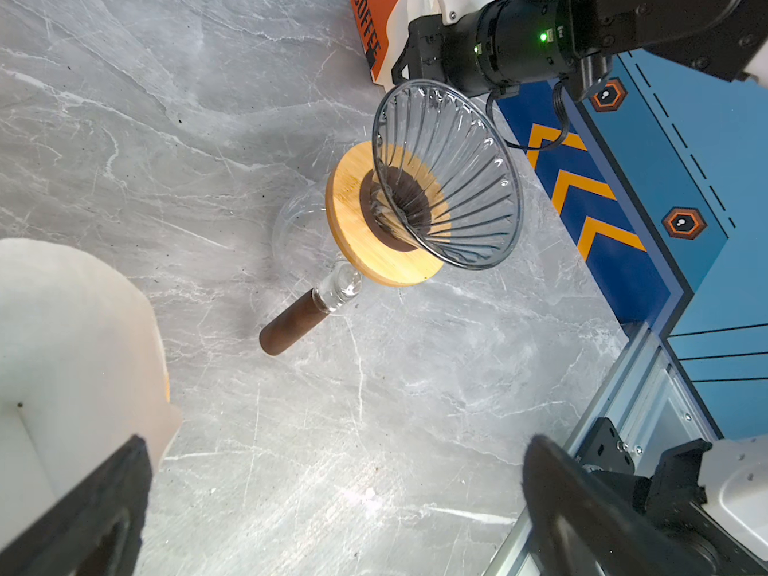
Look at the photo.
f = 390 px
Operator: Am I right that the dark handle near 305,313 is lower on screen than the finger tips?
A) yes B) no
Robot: B
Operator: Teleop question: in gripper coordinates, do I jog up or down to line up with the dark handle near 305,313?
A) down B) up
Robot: A
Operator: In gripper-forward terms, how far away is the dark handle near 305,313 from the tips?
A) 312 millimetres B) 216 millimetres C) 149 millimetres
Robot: C
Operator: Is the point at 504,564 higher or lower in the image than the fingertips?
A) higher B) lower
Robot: B
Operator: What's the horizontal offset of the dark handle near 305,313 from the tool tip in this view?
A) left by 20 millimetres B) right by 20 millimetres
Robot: A
